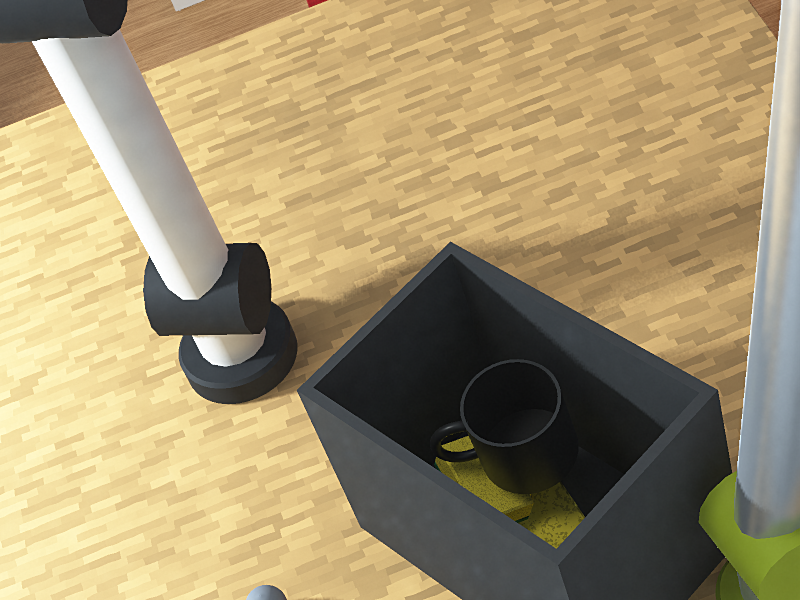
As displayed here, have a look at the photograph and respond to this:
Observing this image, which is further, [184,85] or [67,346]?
[184,85]

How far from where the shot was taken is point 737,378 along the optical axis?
1.700 meters

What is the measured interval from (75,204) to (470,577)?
0.781 m

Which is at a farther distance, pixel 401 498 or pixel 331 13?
pixel 331 13

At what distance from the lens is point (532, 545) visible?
1374mm

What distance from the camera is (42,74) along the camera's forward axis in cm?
332.4

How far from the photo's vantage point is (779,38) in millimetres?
1097

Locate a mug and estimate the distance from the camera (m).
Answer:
(513, 417), 1.627 m

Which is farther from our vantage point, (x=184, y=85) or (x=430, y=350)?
(x=184, y=85)

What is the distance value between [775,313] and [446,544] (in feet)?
1.383

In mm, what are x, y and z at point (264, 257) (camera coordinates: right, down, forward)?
(-137, -43, 1793)

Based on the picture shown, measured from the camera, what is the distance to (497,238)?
189.0 centimetres

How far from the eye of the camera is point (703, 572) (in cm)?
156.0

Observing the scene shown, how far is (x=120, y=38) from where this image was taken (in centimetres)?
151.9

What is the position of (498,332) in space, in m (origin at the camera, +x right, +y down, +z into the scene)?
(0.091, 0.030, 1.638)

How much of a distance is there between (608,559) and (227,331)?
1.676 ft

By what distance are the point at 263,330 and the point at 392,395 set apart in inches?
10.01

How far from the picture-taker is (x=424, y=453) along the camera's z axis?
1.699 m
